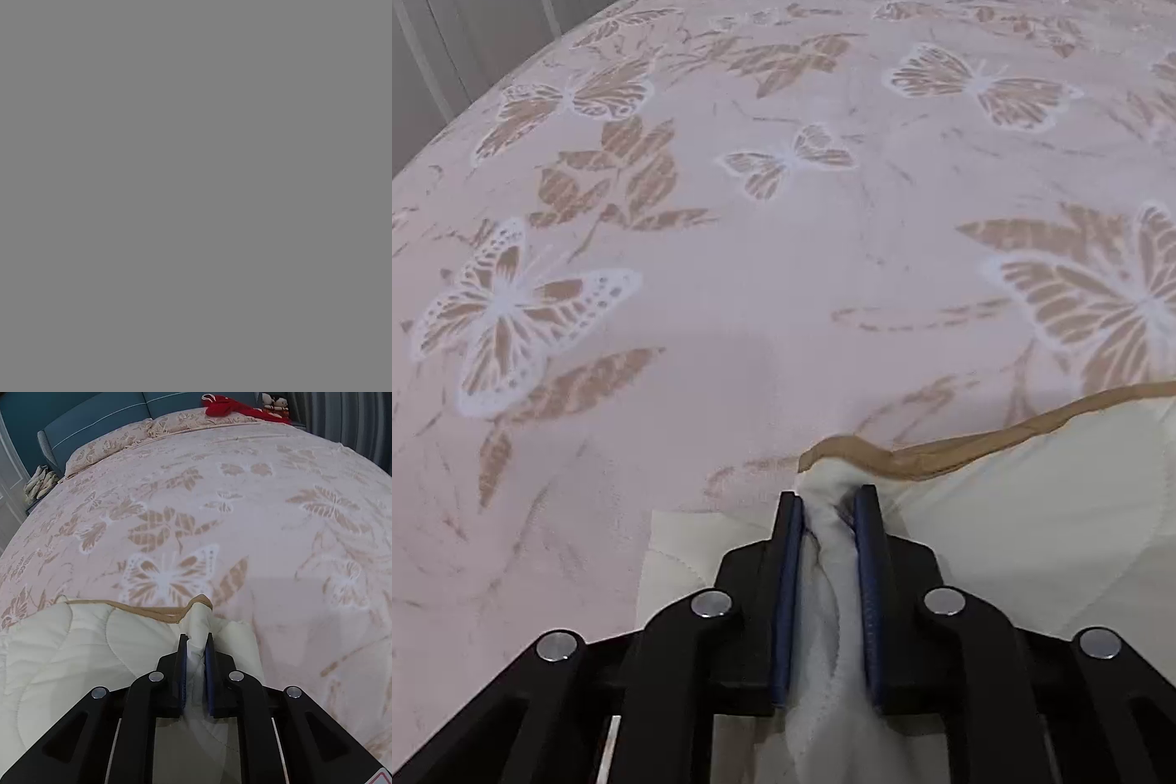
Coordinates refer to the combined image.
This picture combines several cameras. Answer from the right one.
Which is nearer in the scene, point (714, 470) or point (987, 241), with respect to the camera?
point (714, 470)

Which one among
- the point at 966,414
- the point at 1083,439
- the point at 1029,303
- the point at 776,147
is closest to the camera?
the point at 1083,439

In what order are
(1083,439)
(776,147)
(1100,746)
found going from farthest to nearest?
(776,147)
(1083,439)
(1100,746)

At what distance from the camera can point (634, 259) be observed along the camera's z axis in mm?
207

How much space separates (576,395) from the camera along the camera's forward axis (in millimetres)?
174

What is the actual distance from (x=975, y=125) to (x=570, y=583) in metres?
0.287

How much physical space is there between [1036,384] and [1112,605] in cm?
8.1

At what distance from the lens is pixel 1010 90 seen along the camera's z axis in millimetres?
266

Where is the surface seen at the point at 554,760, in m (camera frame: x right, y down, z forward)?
(-0.029, 0.045, 0.046)

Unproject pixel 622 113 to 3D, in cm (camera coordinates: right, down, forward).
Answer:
(-10.8, -17.7, 28.2)

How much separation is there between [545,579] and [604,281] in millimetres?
121

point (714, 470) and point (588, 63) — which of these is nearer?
point (714, 470)

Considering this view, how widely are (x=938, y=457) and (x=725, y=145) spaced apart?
197 mm

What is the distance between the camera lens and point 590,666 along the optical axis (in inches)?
2.56

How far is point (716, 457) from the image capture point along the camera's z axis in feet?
0.518

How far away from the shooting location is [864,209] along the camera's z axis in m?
0.210

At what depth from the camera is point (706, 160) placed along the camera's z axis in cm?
24.1

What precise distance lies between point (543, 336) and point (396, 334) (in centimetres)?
10.1

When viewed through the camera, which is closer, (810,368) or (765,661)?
(765,661)

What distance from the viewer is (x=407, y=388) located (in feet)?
0.606

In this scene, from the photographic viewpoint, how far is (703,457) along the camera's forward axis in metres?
0.158

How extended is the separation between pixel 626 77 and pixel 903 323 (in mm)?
296

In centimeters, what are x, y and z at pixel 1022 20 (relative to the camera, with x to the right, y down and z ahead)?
(21.5, -34.7, 34.3)
